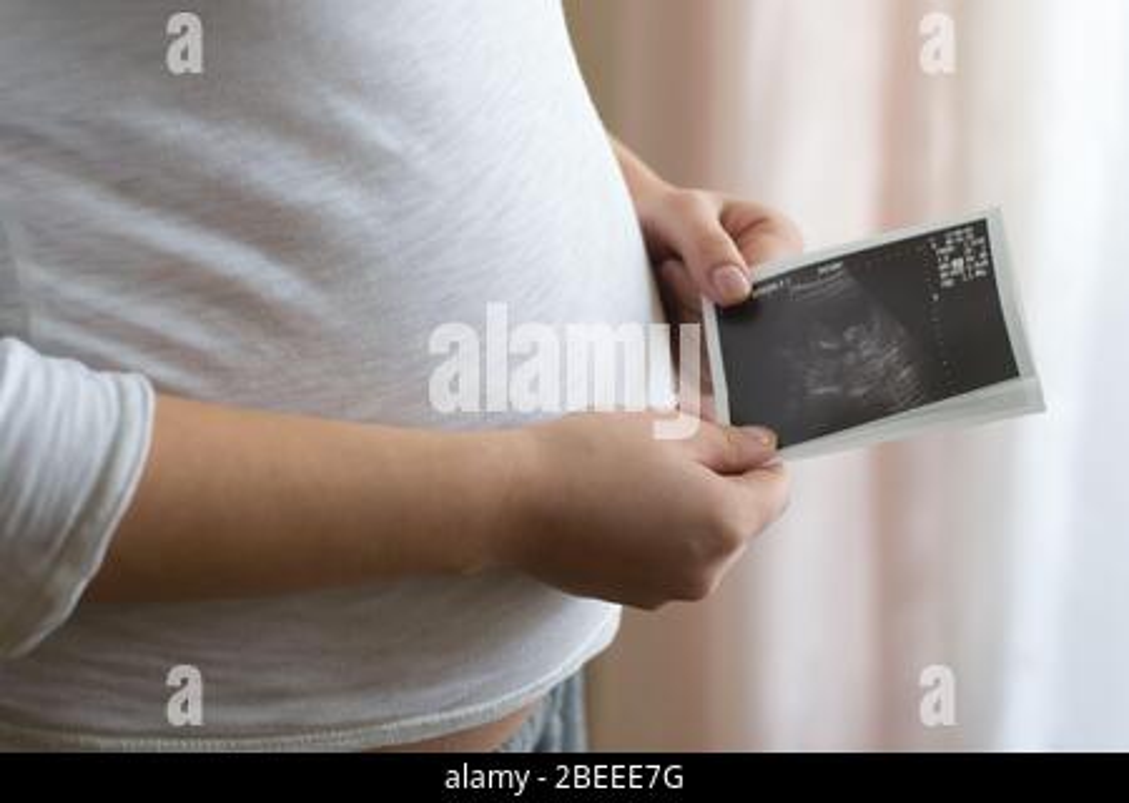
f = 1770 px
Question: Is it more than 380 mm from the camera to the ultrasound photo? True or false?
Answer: true

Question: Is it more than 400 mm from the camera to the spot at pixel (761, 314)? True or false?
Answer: true

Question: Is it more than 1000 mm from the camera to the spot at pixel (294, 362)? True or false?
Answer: false

